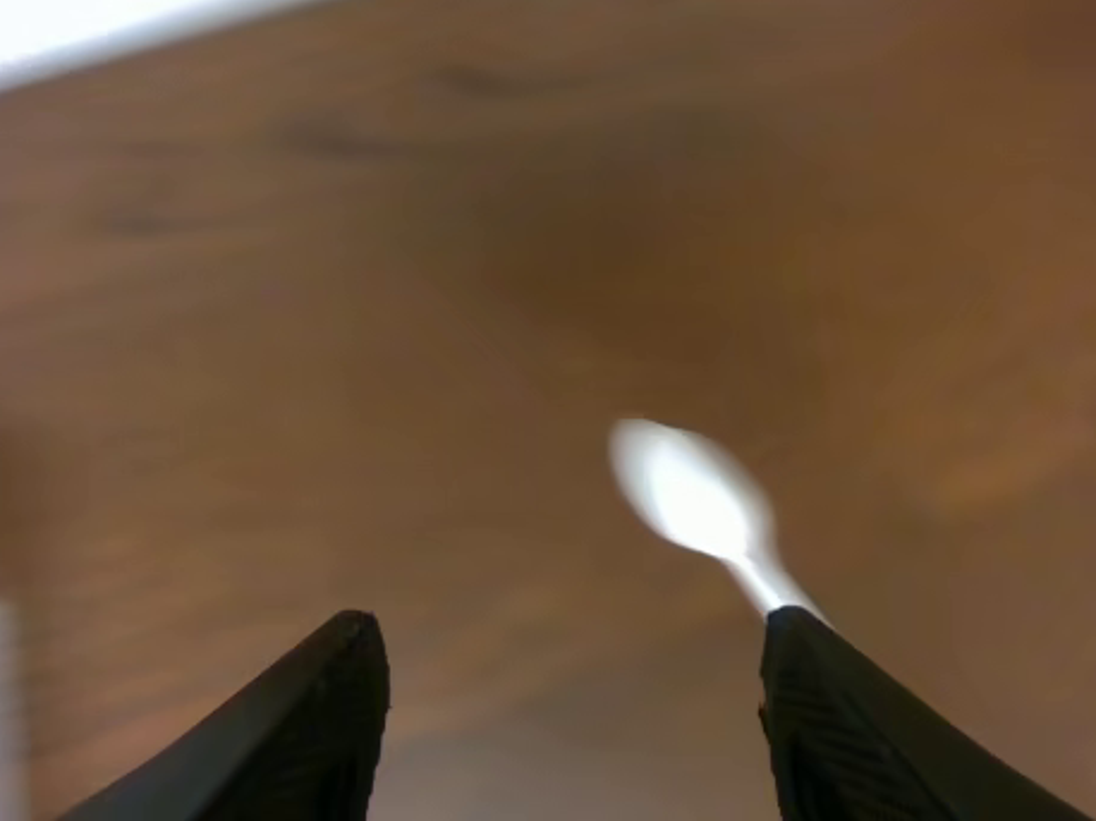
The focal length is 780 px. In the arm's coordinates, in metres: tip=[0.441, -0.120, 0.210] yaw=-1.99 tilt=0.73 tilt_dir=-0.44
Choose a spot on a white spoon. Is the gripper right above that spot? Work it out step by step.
White spoon: at (692, 494)
Where the gripper would land: (551, 640)
Offset right in the picture: about 0.058 m
Offset up in the picture: about 0.057 m
Picture right, in the arm's axes = (cos(yaw), sin(yaw)) = (cos(-1.99), sin(-1.99)) = (-0.407, -0.913)
Picture up, in the arm's axes = (-sin(yaw), cos(yaw)) = (0.913, -0.407)
Move = offset right * picture right + offset up * picture up = 0.058 * (-0.407, -0.913) + 0.057 * (0.913, -0.407) = (0.028, -0.076) m
New position = tip + move = (0.441, -0.120) + (0.028, -0.076) = (0.469, -0.196) m
Length of the move = sqrt(0.028^2 + (-0.076)^2) = 0.081 m
Lined up (within 0.02 m)? 0.081 >= 0.02, so no
